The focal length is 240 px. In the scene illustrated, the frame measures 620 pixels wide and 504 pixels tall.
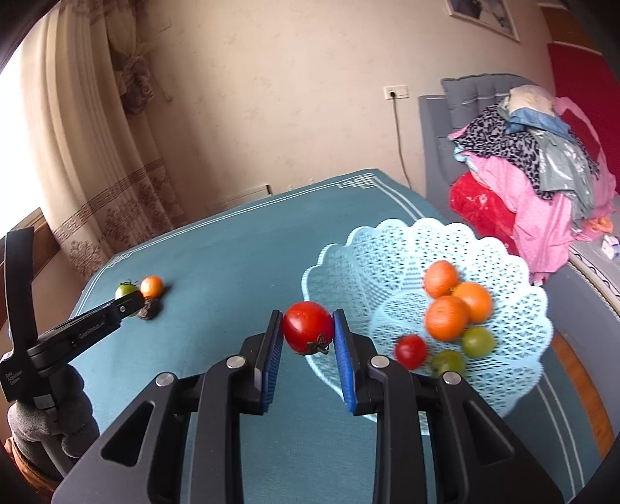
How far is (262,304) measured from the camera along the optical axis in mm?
275

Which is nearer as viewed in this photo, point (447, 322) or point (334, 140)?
point (447, 322)

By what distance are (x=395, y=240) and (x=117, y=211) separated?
0.89 meters

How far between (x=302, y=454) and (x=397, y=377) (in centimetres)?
13.7

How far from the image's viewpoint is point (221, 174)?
134.2 centimetres

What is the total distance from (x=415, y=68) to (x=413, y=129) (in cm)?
46.3

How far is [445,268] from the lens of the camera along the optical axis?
199 millimetres

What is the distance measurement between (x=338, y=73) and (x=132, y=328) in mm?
1526

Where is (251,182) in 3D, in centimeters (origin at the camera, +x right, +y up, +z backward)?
(-35.1, 46.2, -140.5)

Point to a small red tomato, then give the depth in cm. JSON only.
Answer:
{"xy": [411, 351], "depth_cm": 15.5}

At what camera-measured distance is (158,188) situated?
1.19 meters

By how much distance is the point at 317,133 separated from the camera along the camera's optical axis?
130.6 cm

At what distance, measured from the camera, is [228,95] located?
108.6 centimetres

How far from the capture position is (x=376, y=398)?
2.42 inches

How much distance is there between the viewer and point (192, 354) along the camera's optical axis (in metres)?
0.23

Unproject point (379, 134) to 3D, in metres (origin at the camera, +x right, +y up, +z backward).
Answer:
(0.464, 0.789, -1.355)

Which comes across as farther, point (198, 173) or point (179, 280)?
point (198, 173)

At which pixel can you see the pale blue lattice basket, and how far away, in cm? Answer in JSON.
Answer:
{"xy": [388, 248], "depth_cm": 24.8}

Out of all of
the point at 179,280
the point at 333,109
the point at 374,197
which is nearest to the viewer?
the point at 179,280
